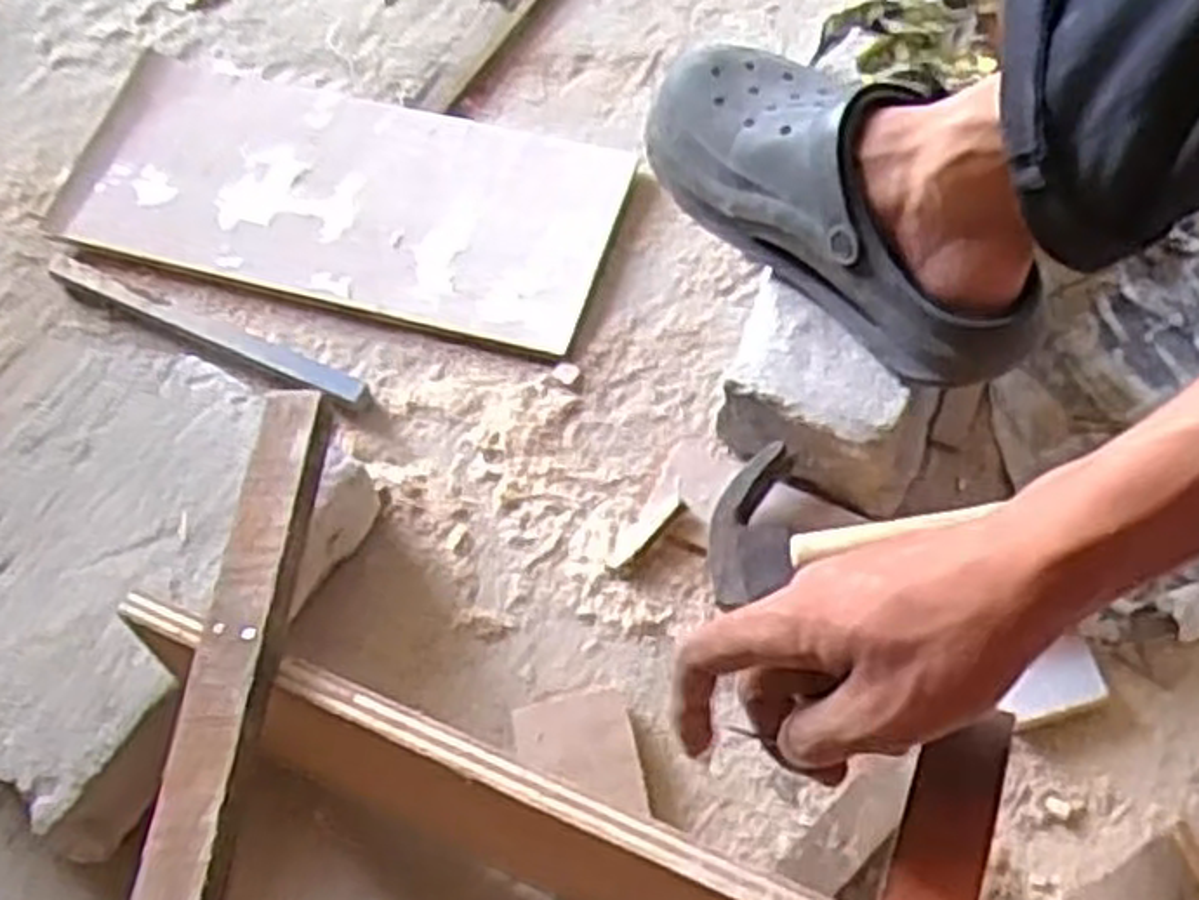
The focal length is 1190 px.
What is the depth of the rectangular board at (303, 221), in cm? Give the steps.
Endpoints: (89, 138), (602, 258)
Physical span ≈ 37.7 cm
Apparent span = √((602 − 89)² + (258 − 138)²) = 527 px
Depth = focal length × physical span / apparent span = 1190 × 37.7 / 527 = 85.1 cm
